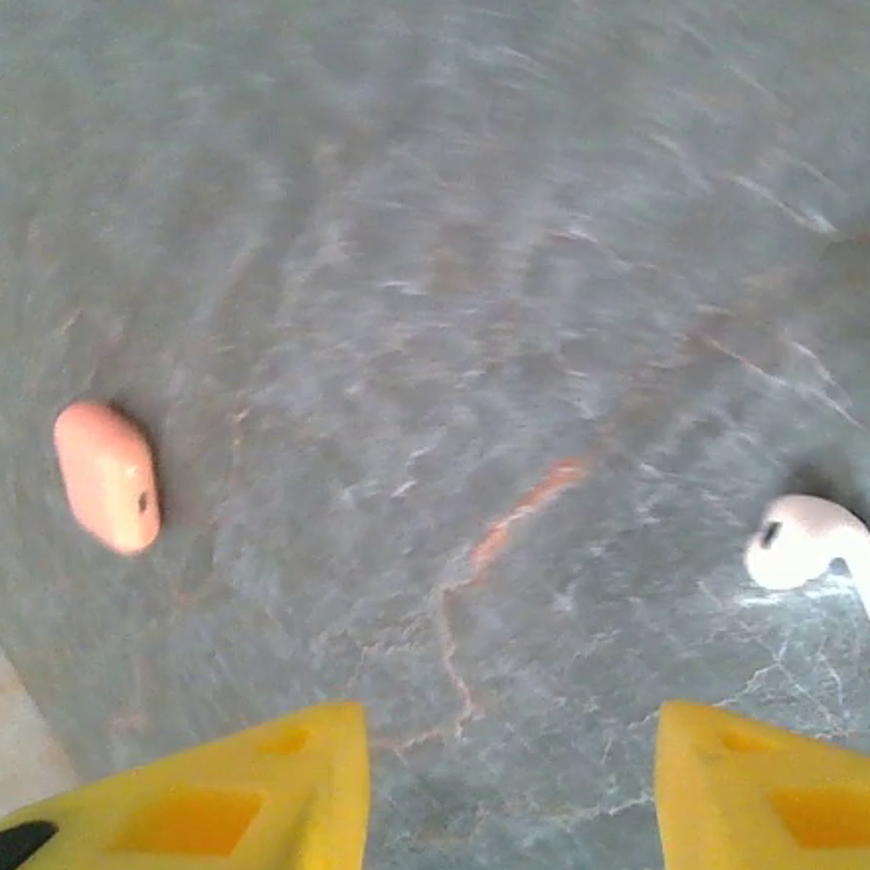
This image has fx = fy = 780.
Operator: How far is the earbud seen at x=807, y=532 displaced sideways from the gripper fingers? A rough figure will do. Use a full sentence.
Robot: Lining my fingers up with the earbud seen at x=807, y=532 takes a sideways move of 2 in to the right.
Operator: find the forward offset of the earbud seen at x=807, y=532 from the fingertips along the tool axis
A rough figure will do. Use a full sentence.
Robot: Projected onto the approach axis, the distance from the fingertips to the earbud seen at x=807, y=532 comes to 2 in.
